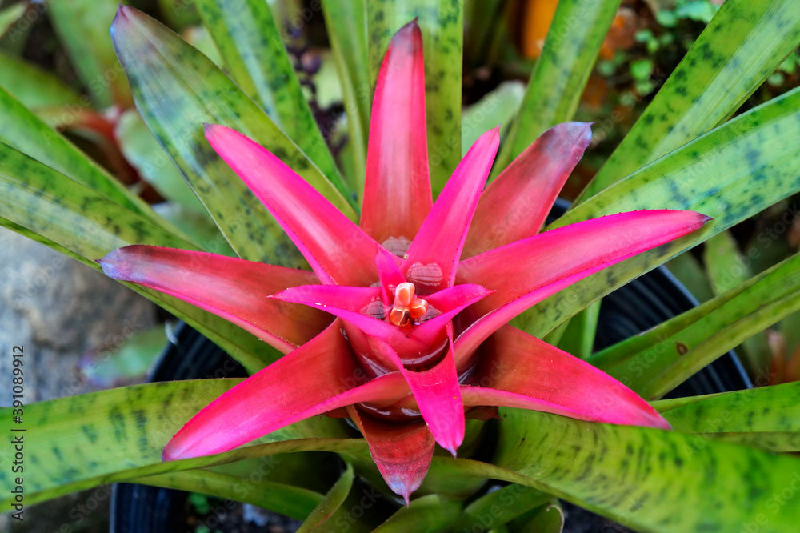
Estimate the speckled green leaf seen at (182, 135)'s real width, not how big it looks in the image. (in metres)
=> Around 0.044 m
Which of these is closer to the viewer: the pink leaf seen at (561, 262) or the speckled green leaf seen at (182, 135)?
=> The pink leaf
